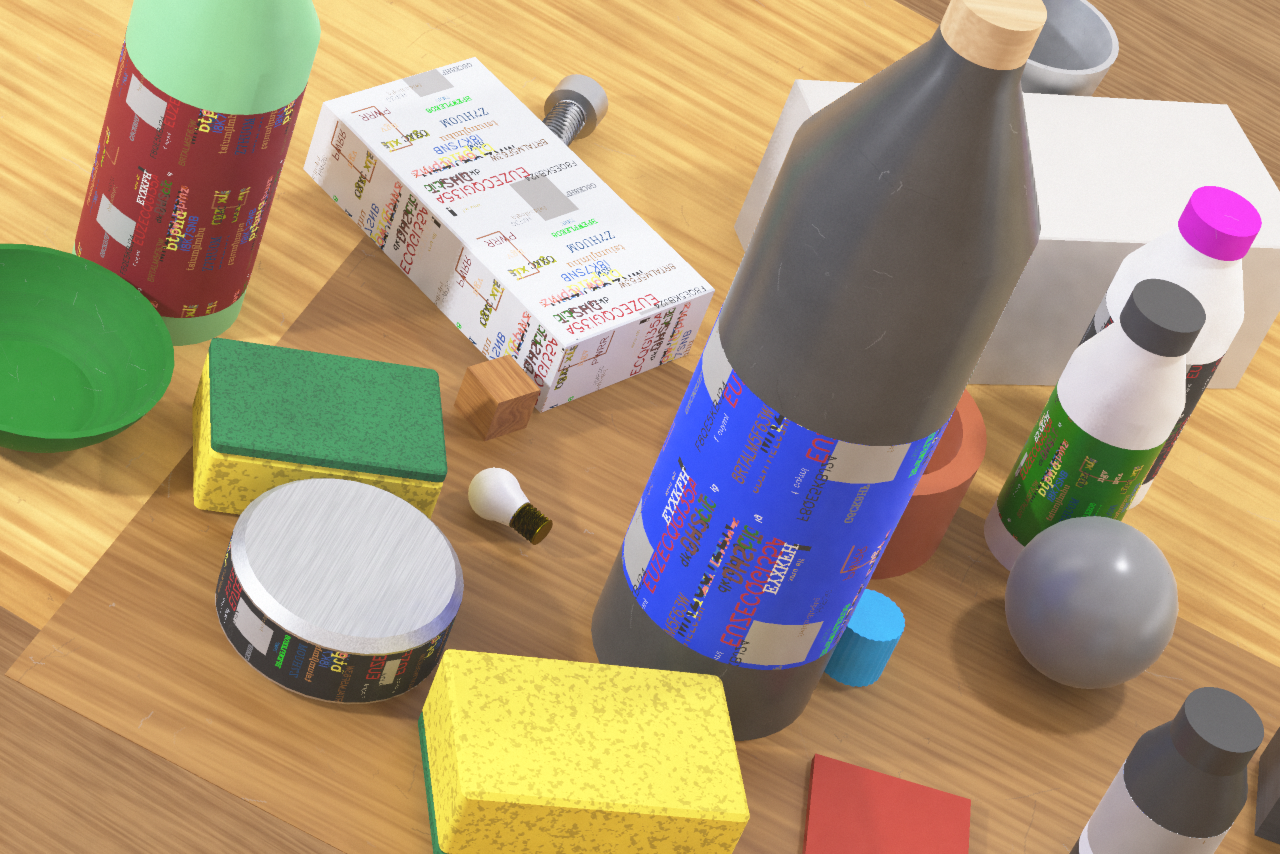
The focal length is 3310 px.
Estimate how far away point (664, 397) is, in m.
1.35
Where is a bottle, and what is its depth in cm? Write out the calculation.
Location: (1179, 781)
Opposite edges: (1126, 758), (1233, 822)
Size in pixels = √((1233 − 1126)² + (822 − 758)²) = 125 px
Physical size ≈ 4.3 cm
Distance = focal length × physical size / size in pixels = 3310 × 4.3 / 125 = 113.9 cm
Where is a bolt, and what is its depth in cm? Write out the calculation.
Location: (575, 108)
Opposite edges: (555, 87), (595, 127)
Size in pixels = √((595 − 555)² + (127 − 87)²) = 57 px
Physical size ≈ 2.4 cm
Distance = focal length × physical size / size in pixels = 3310 × 2.4 / 57 = 139.4 cm
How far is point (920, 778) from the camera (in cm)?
123.3
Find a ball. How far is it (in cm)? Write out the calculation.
Location: (1091, 602)
Opposite edges: (1005, 602), (1177, 602)
Size in pixels = 1177 − 1005 = 172 px
Physical size ≈ 6.5 cm
Distance = focal length × physical size / size in pixels = 3310 × 6.5 / 172 = 125.1 cm
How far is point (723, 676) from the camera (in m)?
1.19
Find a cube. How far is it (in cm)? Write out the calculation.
Location: (496, 397)
Opposite edges: (470, 367), (523, 428)
Size in pixels = √((523 − 470)² + (428 − 367)²) = 81 px
Physical size ≈ 3.3 cm
Distance = focal length × physical size / size in pixels = 3310 × 3.3 / 81 = 134.9 cm
